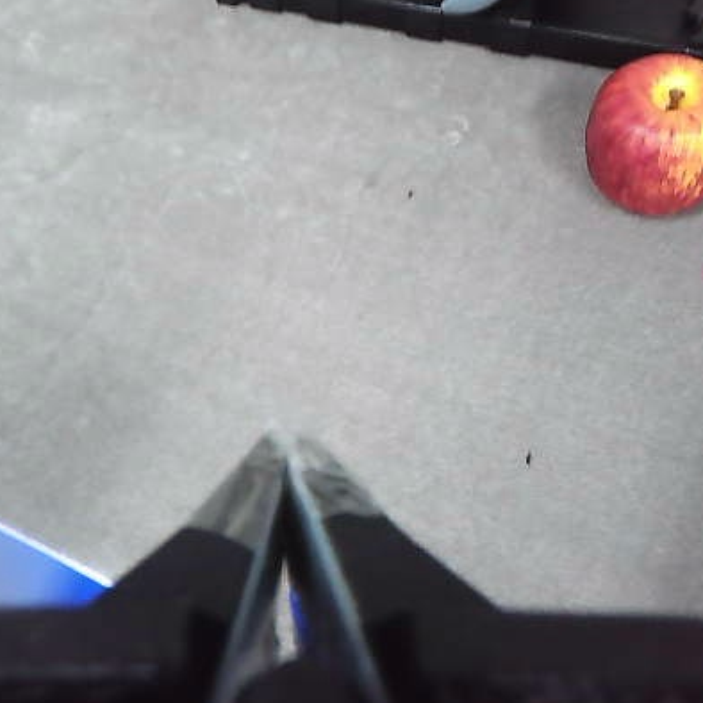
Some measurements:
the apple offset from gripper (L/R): right 17.6 centimetres
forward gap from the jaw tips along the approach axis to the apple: 26.3 centimetres
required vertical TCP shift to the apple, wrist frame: up 1.7 centimetres
